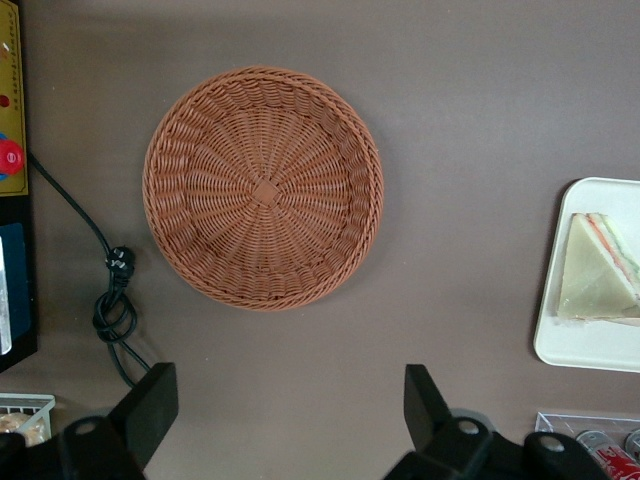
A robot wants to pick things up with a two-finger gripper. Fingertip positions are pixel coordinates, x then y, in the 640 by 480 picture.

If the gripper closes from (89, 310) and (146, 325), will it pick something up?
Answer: Yes

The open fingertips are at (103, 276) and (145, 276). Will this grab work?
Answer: Yes

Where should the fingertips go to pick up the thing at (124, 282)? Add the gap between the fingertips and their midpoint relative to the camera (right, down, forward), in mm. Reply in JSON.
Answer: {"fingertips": [[96, 280], [146, 285]], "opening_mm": 73, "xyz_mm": [-283, 53, 542]}

